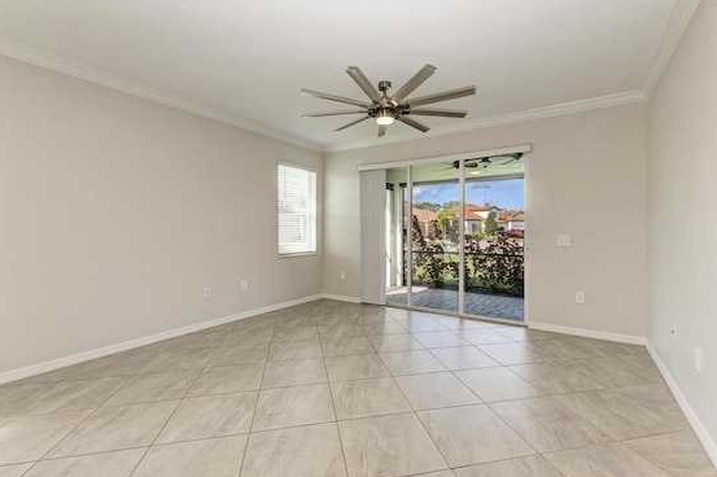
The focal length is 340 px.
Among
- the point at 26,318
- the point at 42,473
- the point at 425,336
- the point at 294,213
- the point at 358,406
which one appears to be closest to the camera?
the point at 42,473

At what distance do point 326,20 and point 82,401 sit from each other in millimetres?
3206

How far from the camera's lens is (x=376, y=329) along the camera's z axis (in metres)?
4.16

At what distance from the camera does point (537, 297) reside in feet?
13.6

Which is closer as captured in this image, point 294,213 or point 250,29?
point 250,29

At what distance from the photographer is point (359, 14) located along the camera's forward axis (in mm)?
2250

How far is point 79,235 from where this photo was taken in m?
3.20

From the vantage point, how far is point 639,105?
347 centimetres

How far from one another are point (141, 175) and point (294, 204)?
2296 millimetres

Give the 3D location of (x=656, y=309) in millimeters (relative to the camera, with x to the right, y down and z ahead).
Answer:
(2750, 646, 3051)

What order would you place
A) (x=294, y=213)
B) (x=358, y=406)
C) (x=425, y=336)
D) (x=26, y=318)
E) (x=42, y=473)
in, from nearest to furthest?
(x=42, y=473) < (x=358, y=406) < (x=26, y=318) < (x=425, y=336) < (x=294, y=213)

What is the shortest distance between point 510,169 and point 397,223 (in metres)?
1.86

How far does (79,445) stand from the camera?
6.56 feet

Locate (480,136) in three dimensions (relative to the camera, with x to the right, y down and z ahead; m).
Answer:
(1.66, -1.39, 4.48)

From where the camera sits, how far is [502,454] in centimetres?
185

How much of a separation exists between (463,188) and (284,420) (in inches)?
143

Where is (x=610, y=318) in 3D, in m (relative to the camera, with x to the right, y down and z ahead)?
(2.80, 0.88, 3.70)

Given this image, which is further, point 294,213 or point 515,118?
point 294,213

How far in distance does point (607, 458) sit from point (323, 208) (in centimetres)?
491

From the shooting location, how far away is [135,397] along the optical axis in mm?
2558

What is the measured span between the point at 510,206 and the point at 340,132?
260cm

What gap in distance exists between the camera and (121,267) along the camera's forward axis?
348 centimetres

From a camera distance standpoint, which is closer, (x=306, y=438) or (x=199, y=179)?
(x=306, y=438)
